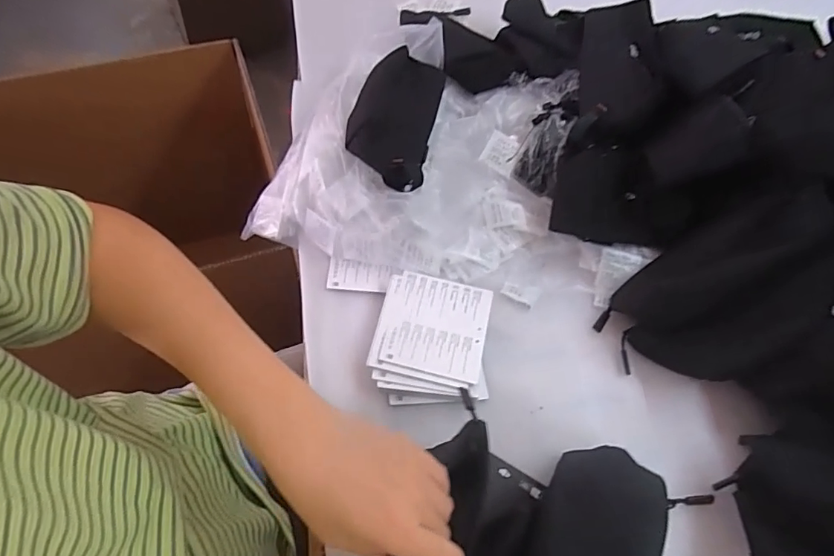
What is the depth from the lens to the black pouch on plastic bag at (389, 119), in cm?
54.6
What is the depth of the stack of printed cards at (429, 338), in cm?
47.4
